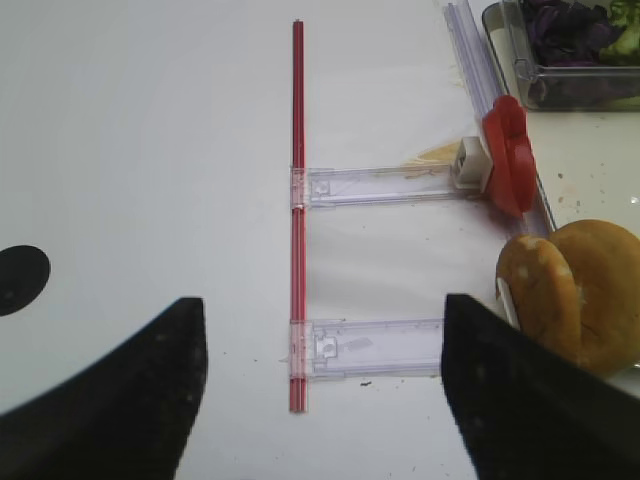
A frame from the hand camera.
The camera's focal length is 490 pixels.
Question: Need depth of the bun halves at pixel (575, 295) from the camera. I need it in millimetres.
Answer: 248 mm

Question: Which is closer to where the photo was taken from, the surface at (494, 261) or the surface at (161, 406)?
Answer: the surface at (161, 406)

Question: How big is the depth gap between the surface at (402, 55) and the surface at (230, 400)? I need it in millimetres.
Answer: 172 mm

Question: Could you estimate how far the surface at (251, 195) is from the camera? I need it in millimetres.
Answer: 407 mm

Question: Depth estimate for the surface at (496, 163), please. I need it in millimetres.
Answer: 345 mm

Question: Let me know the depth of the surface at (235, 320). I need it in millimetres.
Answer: 348 mm

